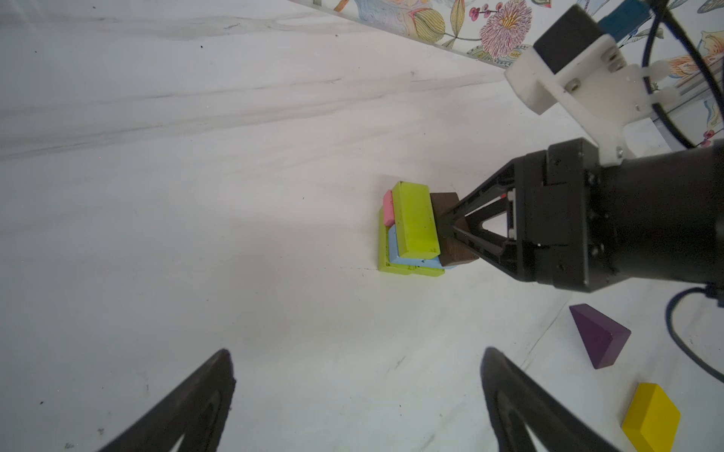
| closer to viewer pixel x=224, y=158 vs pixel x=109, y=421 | Pixel x=109, y=421 |
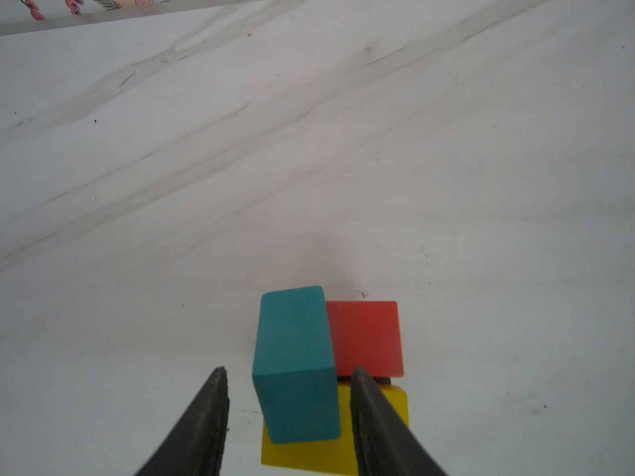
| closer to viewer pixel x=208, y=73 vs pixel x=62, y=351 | Pixel x=62, y=351 |
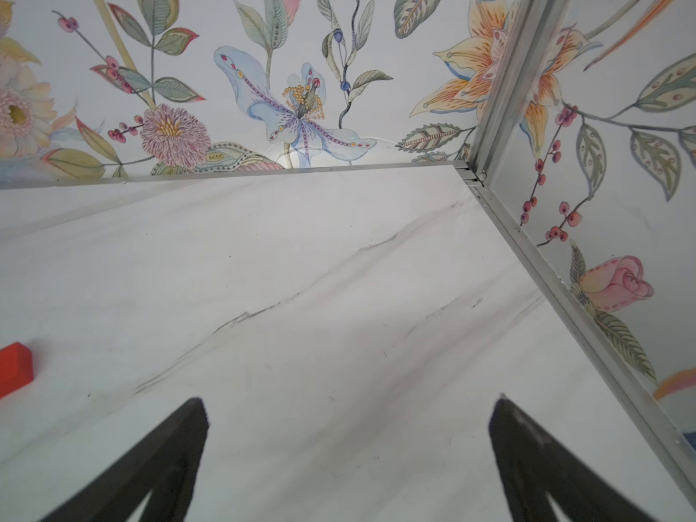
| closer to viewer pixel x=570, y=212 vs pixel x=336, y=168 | Pixel x=570, y=212 |
